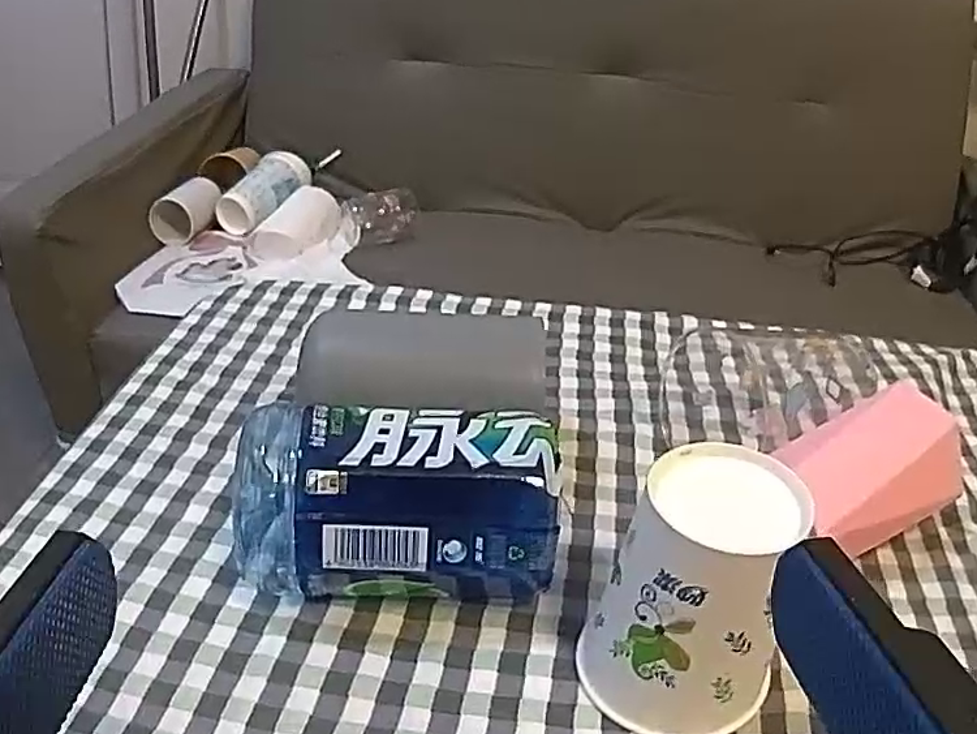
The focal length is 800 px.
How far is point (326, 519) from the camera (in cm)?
25.4
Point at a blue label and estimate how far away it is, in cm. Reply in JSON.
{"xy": [401, 498], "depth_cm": 25.7}
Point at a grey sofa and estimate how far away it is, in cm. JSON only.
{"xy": [603, 101], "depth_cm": 115.2}
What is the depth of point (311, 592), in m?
0.271
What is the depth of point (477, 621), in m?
0.280
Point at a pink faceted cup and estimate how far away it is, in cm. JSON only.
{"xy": [877, 466], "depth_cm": 28.3}
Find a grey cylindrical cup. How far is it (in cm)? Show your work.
Pixel: (427, 368)
Endpoints: (301, 353), (547, 367)
Size in the image = sqrt((547 - 301)^2 + (367 - 353)^2) = 246 px
Real size: about 10.1 cm
Depth = focal length * real size / size in the image = 800 * 10.1 / 246 = 32.8 cm
